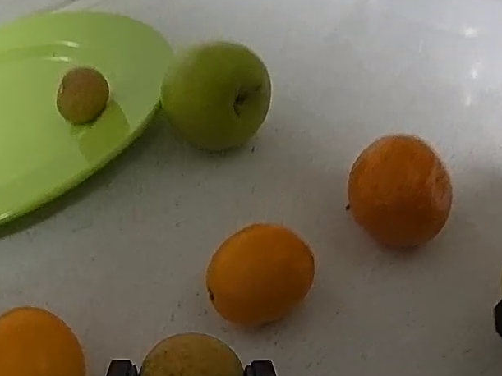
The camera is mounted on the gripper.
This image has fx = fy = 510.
teleop here, will the brown speckled fruit at pixel <83, 91> fit between the pads at 6 cm open? Return a boolean. true
Range to the brown speckled fruit at pixel <83, 91>? Answer in centimeters. Digits only. 23.9
